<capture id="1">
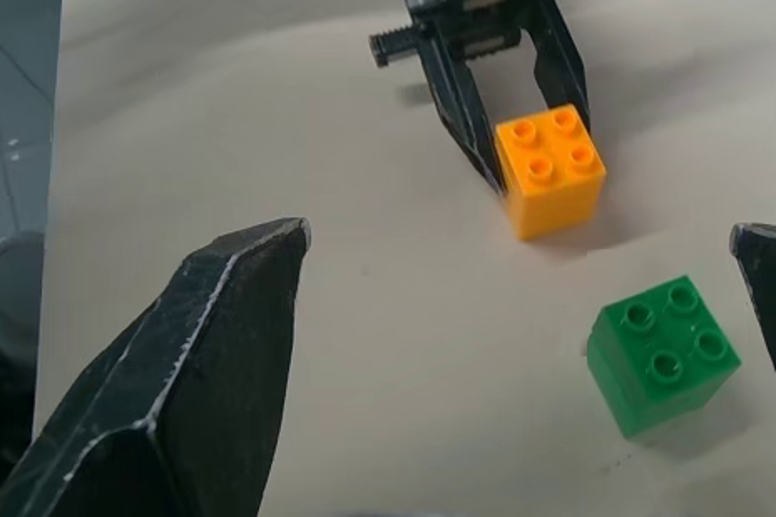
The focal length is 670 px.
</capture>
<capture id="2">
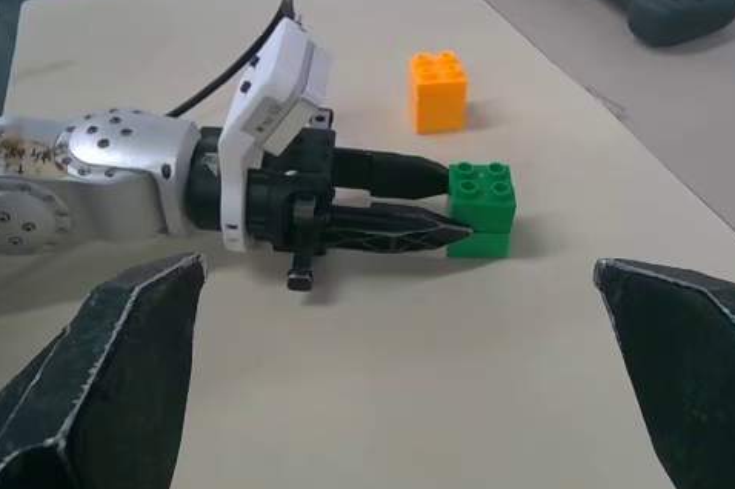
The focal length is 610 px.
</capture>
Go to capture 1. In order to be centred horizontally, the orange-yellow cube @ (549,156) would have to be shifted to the left.
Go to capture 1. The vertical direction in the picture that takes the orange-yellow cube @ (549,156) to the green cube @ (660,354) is down.
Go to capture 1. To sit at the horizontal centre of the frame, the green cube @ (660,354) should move left.
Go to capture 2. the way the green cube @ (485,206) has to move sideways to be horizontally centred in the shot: left.
